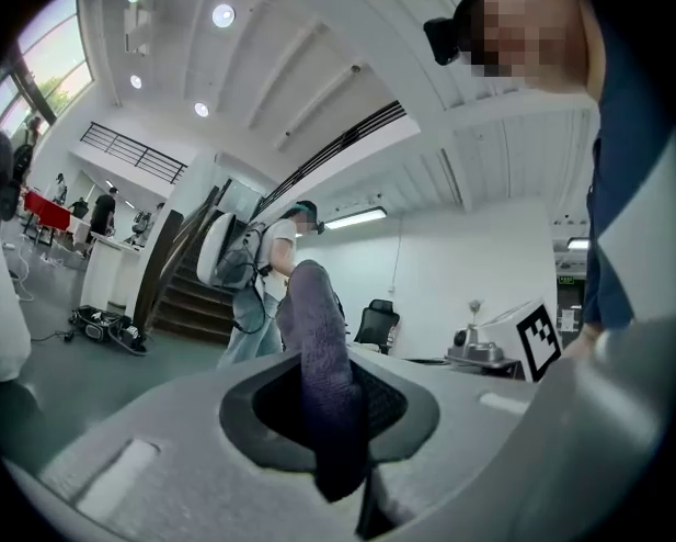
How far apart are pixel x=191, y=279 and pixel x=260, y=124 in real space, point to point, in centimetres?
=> 594.3 centimetres
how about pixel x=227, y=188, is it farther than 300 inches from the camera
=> no
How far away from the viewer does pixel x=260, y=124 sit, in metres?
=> 4.383 metres
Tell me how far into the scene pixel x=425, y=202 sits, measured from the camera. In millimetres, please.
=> 2146 millimetres
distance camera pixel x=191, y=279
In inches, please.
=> 78.6 inches
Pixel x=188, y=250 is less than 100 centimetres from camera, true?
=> no
